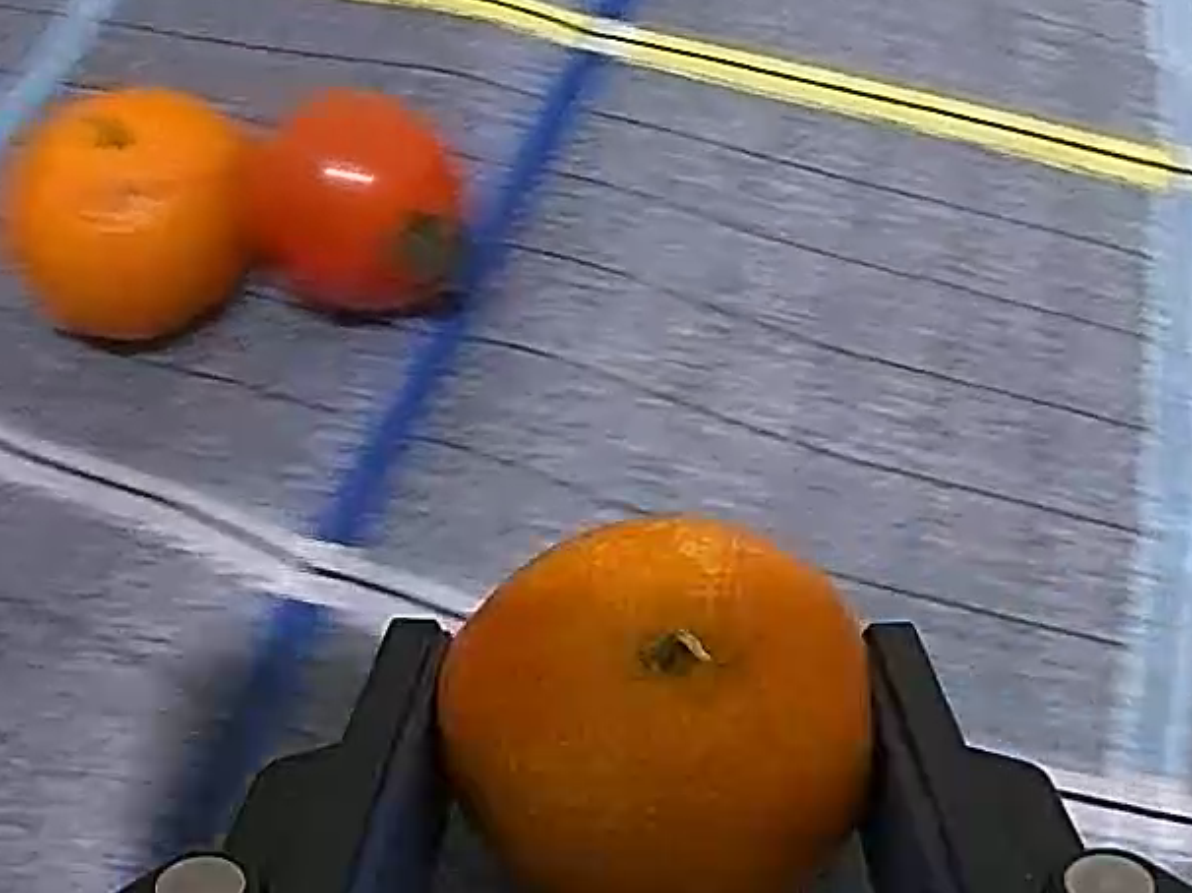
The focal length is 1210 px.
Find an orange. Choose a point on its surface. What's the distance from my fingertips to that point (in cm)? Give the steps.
Where the fingertips would meet: pixel (653, 678), depth ≈ 12.9 cm
Orange: pixel (657, 722), depth ≈ 9.4 cm
Forward = object depth − fingertip depth = 9.4 − 12.9 = -3.5 cm
Right of the fingertips ≈ 0.0 cm
Down from the fingertips ≈ -0.6 cm
Total distance = √(forward² + right² + down²) = √((-3.5)² + 0.0² + (-0.6)²) = 3.6 cm
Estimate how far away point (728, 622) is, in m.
0.10
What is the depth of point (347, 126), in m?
0.15
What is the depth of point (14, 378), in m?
0.16
